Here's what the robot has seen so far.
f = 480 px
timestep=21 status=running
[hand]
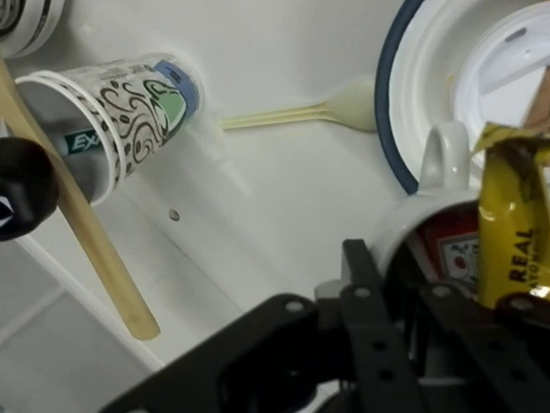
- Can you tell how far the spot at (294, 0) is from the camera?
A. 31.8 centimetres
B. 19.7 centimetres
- A. 31.8 centimetres
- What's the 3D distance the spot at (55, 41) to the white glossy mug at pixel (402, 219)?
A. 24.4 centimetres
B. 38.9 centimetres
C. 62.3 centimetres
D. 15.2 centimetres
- B. 38.9 centimetres
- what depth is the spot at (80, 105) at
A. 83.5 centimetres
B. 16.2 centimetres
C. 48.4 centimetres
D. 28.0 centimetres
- D. 28.0 centimetres
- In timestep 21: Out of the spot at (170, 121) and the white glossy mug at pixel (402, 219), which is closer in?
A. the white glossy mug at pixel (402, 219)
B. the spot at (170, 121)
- A. the white glossy mug at pixel (402, 219)
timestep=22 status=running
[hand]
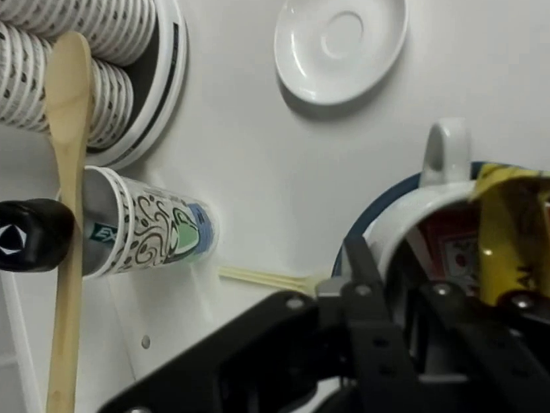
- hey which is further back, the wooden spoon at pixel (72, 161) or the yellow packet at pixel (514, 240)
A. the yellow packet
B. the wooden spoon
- B. the wooden spoon
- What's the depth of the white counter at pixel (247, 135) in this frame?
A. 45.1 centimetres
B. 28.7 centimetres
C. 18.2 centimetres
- A. 45.1 centimetres
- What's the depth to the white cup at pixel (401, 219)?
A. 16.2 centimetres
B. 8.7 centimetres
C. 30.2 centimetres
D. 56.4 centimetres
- A. 16.2 centimetres
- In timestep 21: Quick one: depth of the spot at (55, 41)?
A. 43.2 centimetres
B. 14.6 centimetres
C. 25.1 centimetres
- A. 43.2 centimetres
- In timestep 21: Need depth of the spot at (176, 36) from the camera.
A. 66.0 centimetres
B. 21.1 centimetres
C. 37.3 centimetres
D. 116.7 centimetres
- C. 37.3 centimetres
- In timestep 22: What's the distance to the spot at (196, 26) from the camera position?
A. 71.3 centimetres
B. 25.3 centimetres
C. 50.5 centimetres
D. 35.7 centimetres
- C. 50.5 centimetres
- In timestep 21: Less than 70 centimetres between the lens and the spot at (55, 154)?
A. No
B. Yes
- B. Yes
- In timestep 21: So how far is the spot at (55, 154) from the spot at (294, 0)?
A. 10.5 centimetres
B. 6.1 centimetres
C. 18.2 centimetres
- C. 18.2 centimetres
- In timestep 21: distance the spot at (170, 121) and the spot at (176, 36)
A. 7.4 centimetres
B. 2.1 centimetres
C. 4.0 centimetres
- A. 7.4 centimetres
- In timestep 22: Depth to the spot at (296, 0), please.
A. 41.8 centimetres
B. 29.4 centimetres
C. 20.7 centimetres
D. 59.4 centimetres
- A. 41.8 centimetres
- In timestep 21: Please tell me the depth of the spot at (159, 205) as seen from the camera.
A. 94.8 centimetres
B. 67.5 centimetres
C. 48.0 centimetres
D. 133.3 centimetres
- C. 48.0 centimetres
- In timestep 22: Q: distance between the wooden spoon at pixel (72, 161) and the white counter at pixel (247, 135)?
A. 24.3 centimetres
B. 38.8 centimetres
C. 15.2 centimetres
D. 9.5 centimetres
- C. 15.2 centimetres
